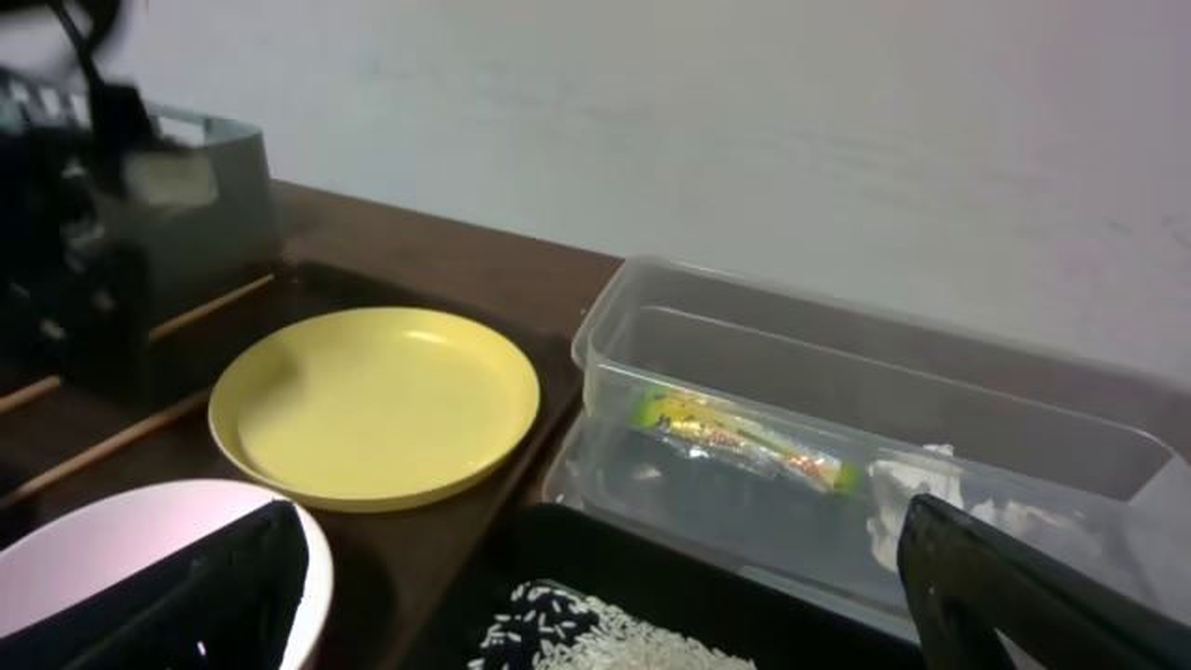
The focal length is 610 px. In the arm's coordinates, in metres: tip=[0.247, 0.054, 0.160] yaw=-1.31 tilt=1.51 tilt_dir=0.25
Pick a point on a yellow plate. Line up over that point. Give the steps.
Yellow plate: at (374, 406)
Spot straight below the gripper: below the picture
Error right in the picture ≈ -0.119 m
Error up in the picture ≈ 0.237 m
Picture right, in the arm's axes = (cos(yaw), sin(yaw)) = (cos(-1.31), sin(-1.31)) = (0.258, -0.966)
Picture up, in the arm's axes = (-sin(yaw), cos(yaw)) = (0.966, 0.258)
Move = error right × picture right + error up × picture up = -0.119 × (0.258, -0.966) + 0.237 × (0.966, 0.258) = (0.198, 0.176) m
Target = tip + move = (0.247, 0.054) + (0.198, 0.176) = (0.445, 0.230) m
Distance to move = √(0.198² + 0.176²) = 0.265 m
Lined up already (within 0.02 m)? 0.265 ≥ 0.02, so no
